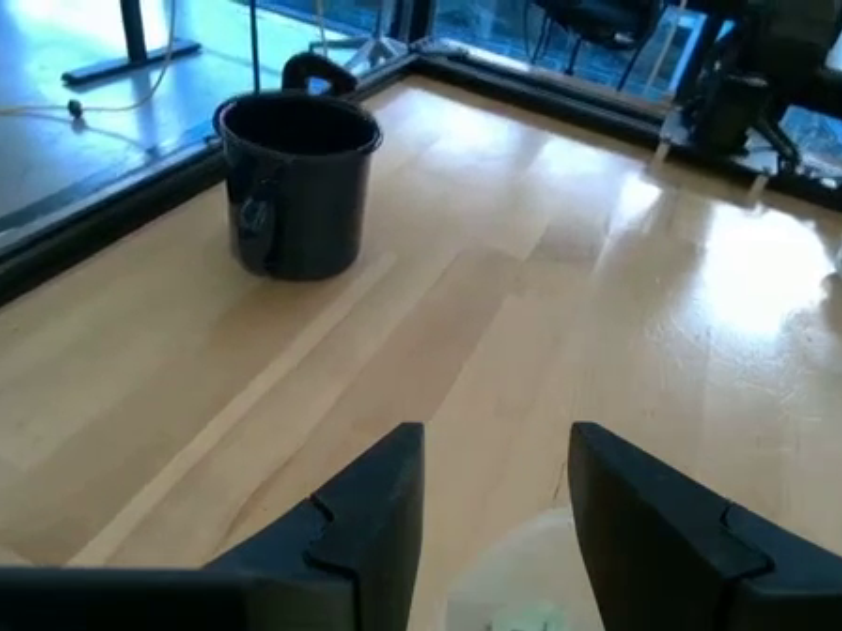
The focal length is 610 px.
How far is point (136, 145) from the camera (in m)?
2.167
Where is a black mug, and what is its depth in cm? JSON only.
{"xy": [301, 139], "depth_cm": 41.6}
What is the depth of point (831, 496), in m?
0.341
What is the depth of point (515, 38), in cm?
298.0
